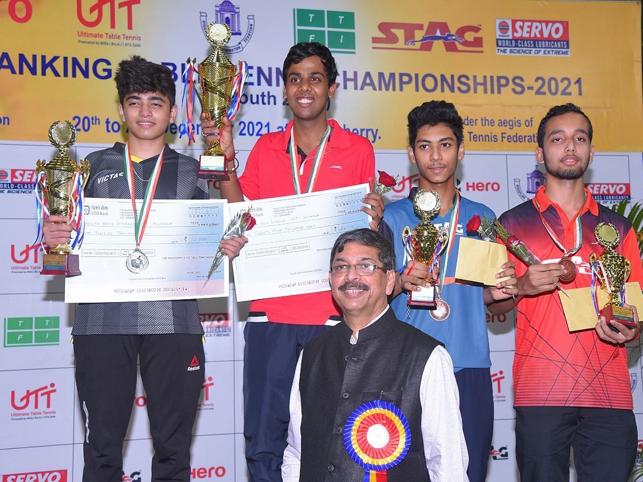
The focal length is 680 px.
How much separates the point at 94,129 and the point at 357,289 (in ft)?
9.59

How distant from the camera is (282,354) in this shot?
3092mm

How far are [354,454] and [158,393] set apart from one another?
1.14m

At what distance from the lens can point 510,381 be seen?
16.3 feet

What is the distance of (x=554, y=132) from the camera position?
3.18 meters

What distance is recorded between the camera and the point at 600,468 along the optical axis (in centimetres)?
287

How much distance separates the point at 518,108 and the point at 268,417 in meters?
3.27

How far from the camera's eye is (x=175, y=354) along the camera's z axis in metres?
3.01

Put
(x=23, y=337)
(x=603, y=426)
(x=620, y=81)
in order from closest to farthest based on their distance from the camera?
(x=603, y=426) → (x=23, y=337) → (x=620, y=81)

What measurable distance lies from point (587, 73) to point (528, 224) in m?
2.67

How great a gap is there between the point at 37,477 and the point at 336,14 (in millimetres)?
3743

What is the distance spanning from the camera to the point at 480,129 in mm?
5102

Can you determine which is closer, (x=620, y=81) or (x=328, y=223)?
(x=328, y=223)

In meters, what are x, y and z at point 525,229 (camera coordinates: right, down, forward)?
(0.94, -0.05, 3.12)

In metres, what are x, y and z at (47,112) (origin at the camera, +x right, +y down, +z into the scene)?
(-1.82, -0.85, 4.55)

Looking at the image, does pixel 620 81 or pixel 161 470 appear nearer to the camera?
pixel 161 470

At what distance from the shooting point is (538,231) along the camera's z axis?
3.10 meters

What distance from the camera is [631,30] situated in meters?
5.26

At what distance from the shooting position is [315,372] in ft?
7.88

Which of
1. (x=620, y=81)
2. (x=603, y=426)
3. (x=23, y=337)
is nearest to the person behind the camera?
(x=603, y=426)

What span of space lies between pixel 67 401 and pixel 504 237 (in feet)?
10.1

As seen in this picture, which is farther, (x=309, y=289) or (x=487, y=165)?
(x=487, y=165)

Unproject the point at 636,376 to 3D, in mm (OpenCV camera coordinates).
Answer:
(2353, 1013, 5043)
